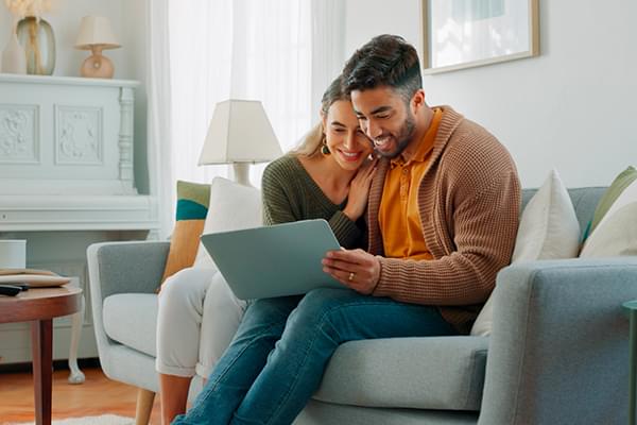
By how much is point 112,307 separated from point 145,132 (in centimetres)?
189

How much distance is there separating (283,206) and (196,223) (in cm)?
100

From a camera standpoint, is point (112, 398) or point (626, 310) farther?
point (112, 398)

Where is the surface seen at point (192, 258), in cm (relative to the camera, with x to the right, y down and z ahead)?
(-44, 16, 358)

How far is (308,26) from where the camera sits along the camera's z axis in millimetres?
4355

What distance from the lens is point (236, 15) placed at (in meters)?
4.43

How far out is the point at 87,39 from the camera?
4910 millimetres

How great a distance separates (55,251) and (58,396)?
978mm

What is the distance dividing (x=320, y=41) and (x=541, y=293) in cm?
261

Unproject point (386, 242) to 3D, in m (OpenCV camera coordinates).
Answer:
(0.17, 0.08, 2.57)

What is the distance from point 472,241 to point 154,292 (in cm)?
164

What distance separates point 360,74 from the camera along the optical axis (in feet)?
7.98

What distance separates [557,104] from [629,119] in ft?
0.97

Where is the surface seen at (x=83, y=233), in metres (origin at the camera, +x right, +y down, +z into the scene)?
(-1.16, 0.10, 5.00)

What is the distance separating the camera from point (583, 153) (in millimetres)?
2973

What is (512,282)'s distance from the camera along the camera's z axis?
178cm

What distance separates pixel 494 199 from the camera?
2.31m

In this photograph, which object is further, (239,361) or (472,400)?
(239,361)

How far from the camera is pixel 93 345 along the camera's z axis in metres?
4.83

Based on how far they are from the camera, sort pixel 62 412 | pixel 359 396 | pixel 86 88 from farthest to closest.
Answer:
pixel 86 88, pixel 62 412, pixel 359 396

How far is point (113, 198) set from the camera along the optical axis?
4602mm

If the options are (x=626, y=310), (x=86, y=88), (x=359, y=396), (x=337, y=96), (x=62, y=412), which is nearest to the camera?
(x=626, y=310)

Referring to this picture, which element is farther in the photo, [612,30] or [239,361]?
[612,30]
